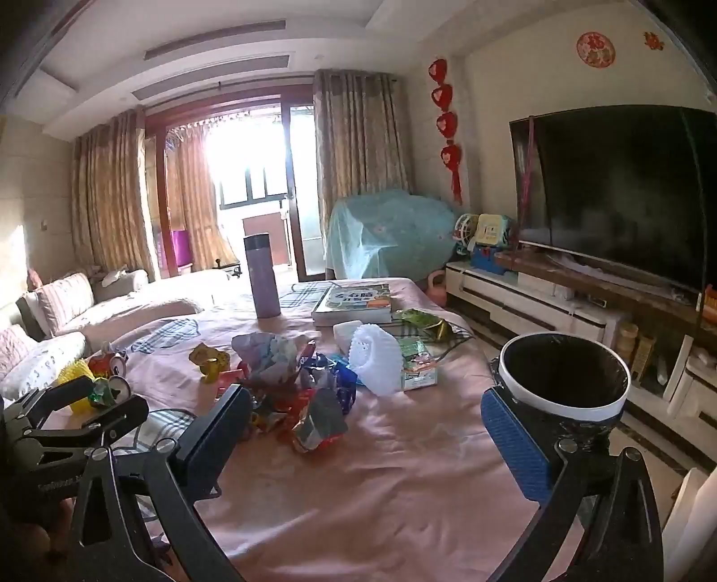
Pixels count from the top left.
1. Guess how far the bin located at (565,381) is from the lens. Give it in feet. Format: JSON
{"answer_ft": 1.2}
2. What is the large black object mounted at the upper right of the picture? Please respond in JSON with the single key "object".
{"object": "television"}
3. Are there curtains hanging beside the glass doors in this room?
Yes, there are.
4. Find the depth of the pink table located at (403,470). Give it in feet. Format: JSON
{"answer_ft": 0.7}
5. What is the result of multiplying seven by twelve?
Eighty-four.
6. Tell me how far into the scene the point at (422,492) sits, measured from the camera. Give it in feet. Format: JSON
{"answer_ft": 0.6}
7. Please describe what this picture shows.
The picture shows a living room in which robotic grippers are positioned over a pink cloth-covered table holding crumpled wrappers, a book and a tall flask, with a bin to the right and a sofa, curtains and a television in the background.
